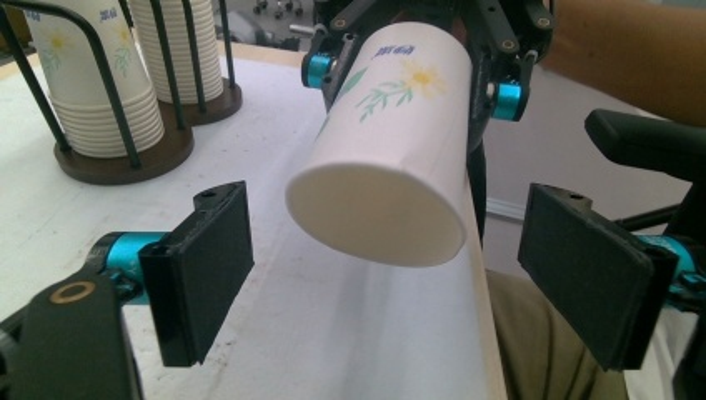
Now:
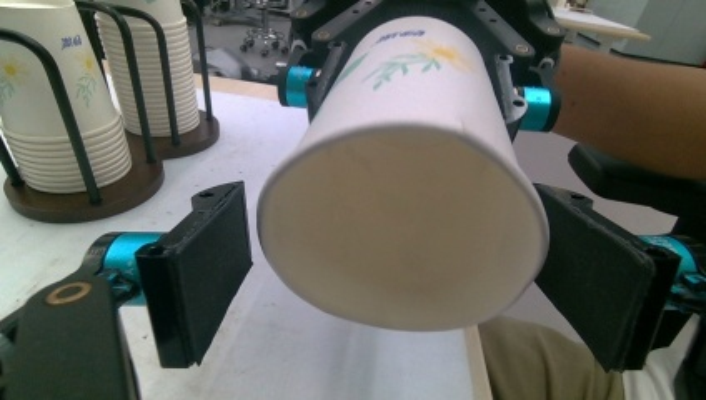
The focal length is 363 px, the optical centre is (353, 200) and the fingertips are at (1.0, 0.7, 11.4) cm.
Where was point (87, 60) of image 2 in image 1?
[122, 32]
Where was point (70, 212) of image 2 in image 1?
[114, 175]
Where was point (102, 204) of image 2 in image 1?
[141, 167]
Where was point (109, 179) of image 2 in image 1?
[146, 144]
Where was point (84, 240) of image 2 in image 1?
[128, 201]
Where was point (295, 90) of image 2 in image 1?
[314, 75]
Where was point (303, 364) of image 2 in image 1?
[328, 308]
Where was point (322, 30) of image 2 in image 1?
[339, 18]
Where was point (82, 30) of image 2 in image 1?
[116, 2]
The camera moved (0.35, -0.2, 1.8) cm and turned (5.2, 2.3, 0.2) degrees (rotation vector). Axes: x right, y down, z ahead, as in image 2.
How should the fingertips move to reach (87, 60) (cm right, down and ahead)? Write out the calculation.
In image 1: (122, 32)
Lens distortion: small
Without the rotation = (122, 32) rotated by (-5.2, -2.3, -0.2) degrees = (110, 68)
Disparity in x = 110 - 87 = 23 px
Pixels from centre = 110 - 353 = -243 px
Depth = (focal length * move right - pixels from centre * move ahead) / disparity = (363 * 0.35 - (-243) * 1.8) / 23 = (127.05 - (-437.4)) / 23 = 564.45 / 23 = 24.5 cm
Right of the camera ≈ -18.2 cm
Down from the camera ≈ -9.5 cm
Offset = (right, down, depth) - fingertips = (-18.2, -9.5, 24.5) - (1.0, 0.7, 11.4) = (-19.2, -10.2, 13.1) cm
Between the fingers? no
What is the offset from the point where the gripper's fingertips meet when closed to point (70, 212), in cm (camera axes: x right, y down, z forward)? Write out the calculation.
In image 1: (114, 175)
Lens distortion: small
Without the rotation = (114, 175) rotated by (-5.2, -2.3, -0.2) degrees = (93, 209)
Disparity in x = 93 - 70 = 23 px
Pixels from centre = 93 - 353 = -260 px
Depth = (focal length * move right - pixels from centre * move ahead) / disparity = (363 * 0.35 - (-260) * 1.8) / 23 = (127.05 - (-468)) / 23 = 595.05 / 23 = 25.9 cm
Right of the camera ≈ -20.4 cm
Down from the camera ≈ 0.9 cm
Offset = (right, down, depth) - fingertips = (-20.4, 0.9, 25.9) - (1.0, 0.7, 11.4) = (-21.4, 0.2, 14.5) cm
Between the fingers? no
